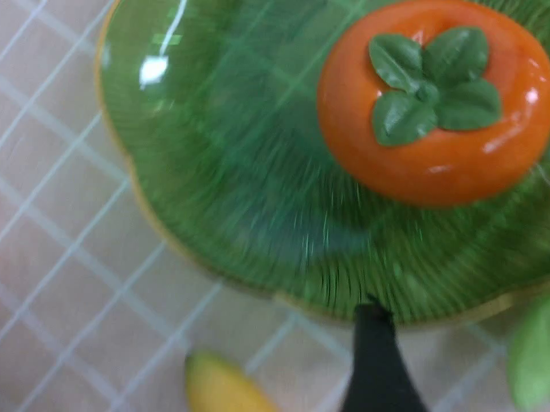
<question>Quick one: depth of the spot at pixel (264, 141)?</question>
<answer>Its depth is about 275 millimeters.</answer>
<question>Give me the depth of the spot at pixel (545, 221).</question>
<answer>I'd estimate 213 millimeters.</answer>
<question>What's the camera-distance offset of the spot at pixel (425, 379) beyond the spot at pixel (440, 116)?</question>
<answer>It's 60 millimeters deeper.</answer>
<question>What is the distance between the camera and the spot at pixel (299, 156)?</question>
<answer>Its depth is about 268 millimeters.</answer>
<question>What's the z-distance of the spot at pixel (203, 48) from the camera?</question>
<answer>It's roughly 275 millimeters from the lens.</answer>
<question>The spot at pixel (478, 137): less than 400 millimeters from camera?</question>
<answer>yes</answer>
